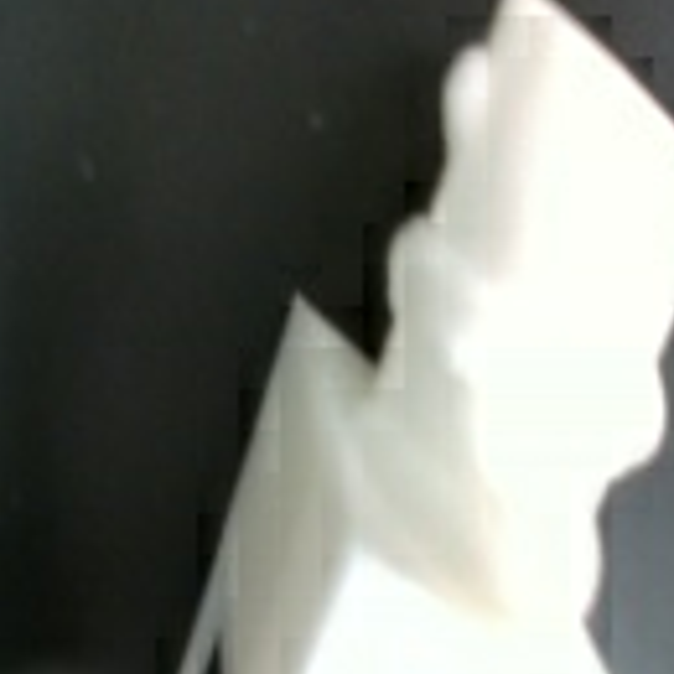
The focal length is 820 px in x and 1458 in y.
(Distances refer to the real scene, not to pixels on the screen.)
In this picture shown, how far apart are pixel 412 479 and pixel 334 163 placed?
2.6 cm

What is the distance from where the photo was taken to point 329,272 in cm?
8.6

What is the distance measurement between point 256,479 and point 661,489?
0.160 feet

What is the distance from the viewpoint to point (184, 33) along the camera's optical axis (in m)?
0.08

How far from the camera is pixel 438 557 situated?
0.205 feet

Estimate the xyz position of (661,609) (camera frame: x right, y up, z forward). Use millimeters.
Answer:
(40, -19, 101)

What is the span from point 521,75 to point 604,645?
0.178ft

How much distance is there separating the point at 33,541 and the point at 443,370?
0.05 meters

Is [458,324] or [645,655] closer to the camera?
[458,324]

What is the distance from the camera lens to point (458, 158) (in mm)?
65

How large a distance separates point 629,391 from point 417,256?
18 millimetres

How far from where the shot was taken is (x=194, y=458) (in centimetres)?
8.8

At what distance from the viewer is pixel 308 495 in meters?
0.07

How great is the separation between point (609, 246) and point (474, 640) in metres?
0.02

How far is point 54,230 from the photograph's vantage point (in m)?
0.08

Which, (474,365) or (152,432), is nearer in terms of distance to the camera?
(474,365)

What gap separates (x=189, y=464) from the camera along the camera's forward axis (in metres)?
0.09

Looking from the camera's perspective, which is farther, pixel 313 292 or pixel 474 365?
pixel 313 292

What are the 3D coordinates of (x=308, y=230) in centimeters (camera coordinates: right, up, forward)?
(-0.3, 0.6, 8.5)

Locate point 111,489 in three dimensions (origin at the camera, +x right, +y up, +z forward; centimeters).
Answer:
(-2.4, -0.9, 8.7)

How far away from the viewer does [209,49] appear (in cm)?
7.9
